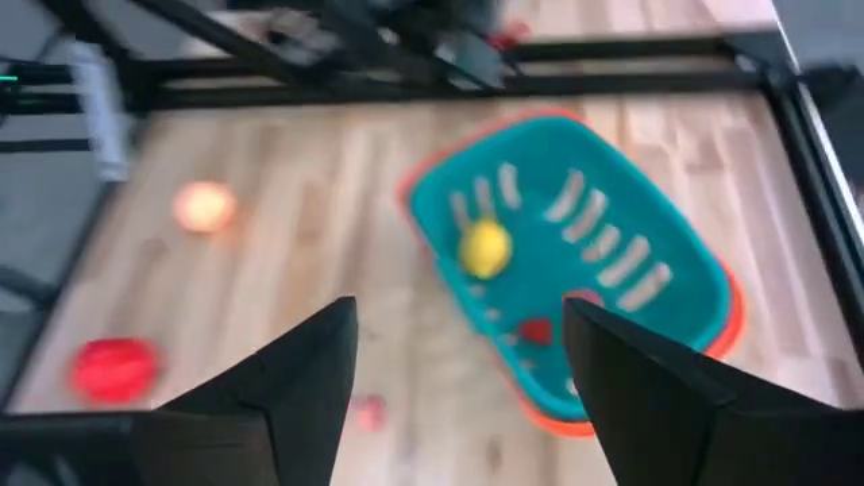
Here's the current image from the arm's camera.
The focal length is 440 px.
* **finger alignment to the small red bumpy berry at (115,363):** Left by 10.8 inches, then down by 6.6 inches
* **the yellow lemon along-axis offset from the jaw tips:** 10.0 inches
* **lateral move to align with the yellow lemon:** Right by 1.3 inches
